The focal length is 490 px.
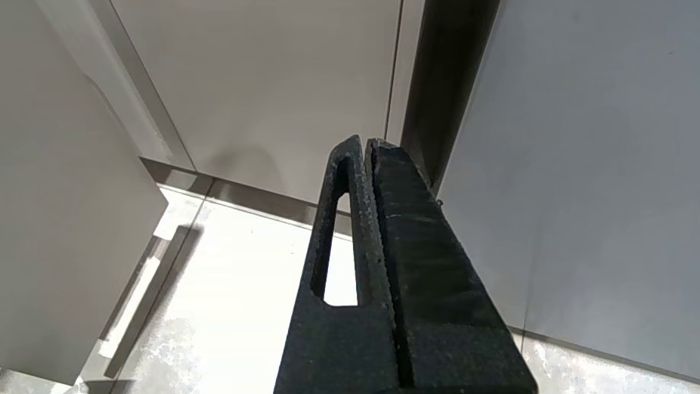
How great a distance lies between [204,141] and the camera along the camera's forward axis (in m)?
0.715

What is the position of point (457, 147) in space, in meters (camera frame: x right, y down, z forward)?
(0.088, -0.041, 0.401)

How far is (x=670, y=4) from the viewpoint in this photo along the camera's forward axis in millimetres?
244

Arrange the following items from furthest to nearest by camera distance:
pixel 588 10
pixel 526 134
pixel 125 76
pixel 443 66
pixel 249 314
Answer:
1. pixel 249 314
2. pixel 125 76
3. pixel 443 66
4. pixel 526 134
5. pixel 588 10

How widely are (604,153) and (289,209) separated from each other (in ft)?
2.022

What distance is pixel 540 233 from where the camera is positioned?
18.76 inches

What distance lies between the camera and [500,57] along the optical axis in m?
0.307

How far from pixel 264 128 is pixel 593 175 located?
1.304ft

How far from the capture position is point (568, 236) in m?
0.467

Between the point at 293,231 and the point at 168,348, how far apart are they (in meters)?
0.281

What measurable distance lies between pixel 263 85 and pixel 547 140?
0.320 m

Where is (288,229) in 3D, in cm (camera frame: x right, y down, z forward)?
(-11.2, 5.8, 87.9)

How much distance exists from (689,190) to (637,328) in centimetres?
31.5

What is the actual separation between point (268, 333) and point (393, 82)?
49.3 cm

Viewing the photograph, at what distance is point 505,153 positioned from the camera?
38.6cm

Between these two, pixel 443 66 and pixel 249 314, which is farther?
pixel 249 314

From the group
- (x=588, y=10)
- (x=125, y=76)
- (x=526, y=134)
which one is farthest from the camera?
(x=125, y=76)

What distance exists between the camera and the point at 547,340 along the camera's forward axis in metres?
0.752

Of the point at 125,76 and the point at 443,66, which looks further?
the point at 125,76

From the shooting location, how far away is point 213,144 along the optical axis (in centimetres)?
71.2

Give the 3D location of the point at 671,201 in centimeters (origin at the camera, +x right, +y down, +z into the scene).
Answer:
(24.4, 0.3, 37.7)

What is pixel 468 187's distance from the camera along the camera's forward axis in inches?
17.60

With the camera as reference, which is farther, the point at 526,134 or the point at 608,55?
the point at 526,134
